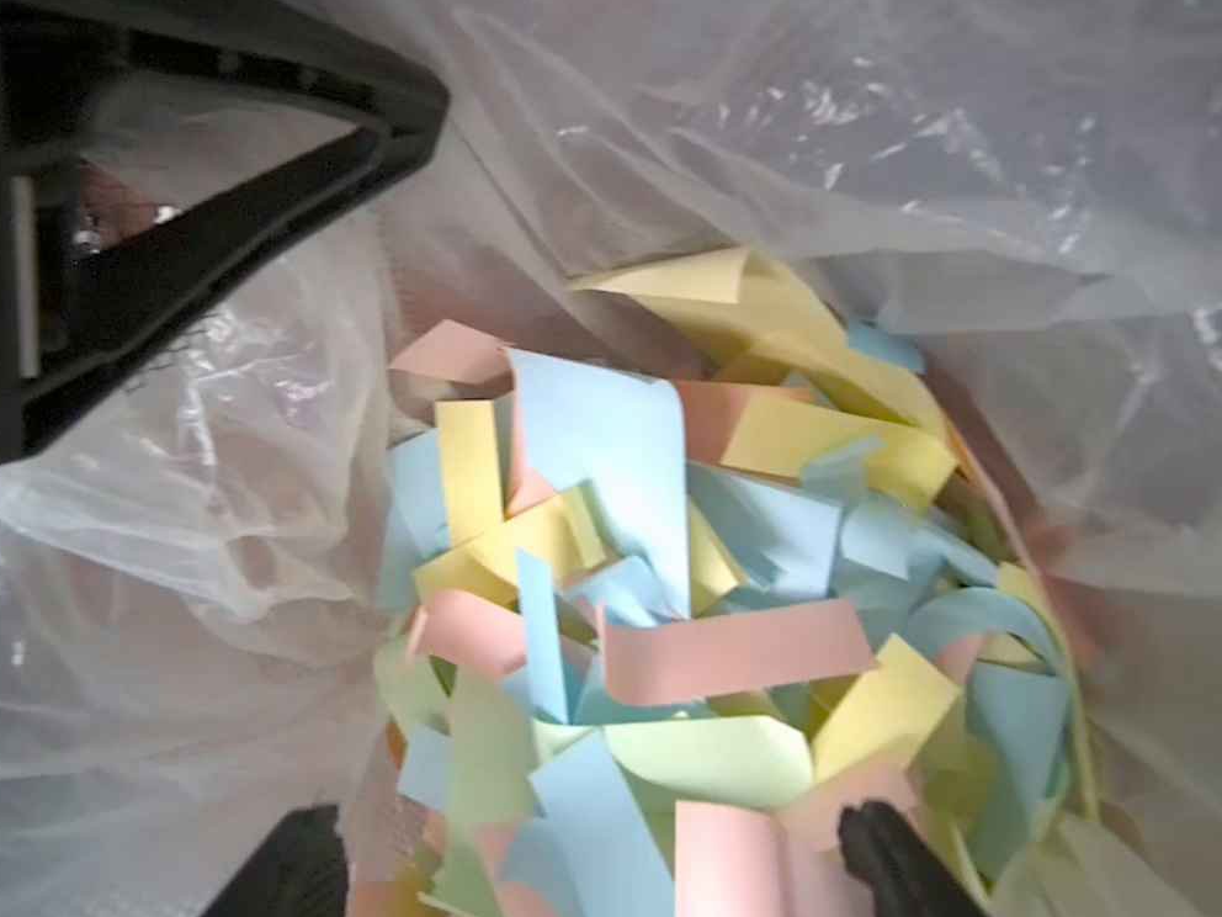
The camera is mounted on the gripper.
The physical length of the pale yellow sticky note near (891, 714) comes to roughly 1.2 inches.
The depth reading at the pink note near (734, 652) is 7.6 inches.
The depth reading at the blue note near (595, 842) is 6.9 inches.
